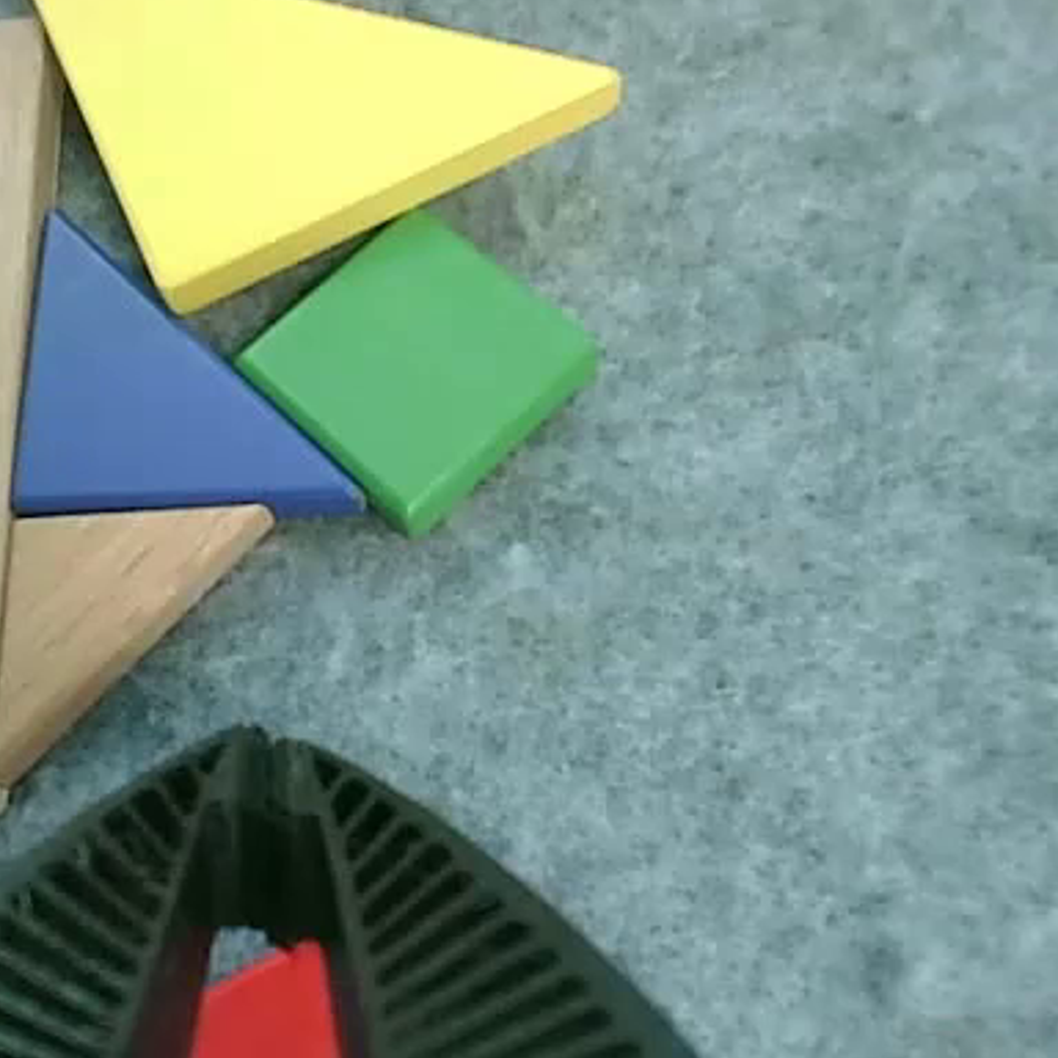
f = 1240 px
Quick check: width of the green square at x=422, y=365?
The green square at x=422, y=365: about 3.4 centimetres.
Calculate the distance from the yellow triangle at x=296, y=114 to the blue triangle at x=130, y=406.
4.6 centimetres or so.
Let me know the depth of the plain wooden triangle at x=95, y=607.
Looks like 15.8 centimetres.
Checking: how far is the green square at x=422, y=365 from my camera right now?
It's about 16.3 centimetres away.
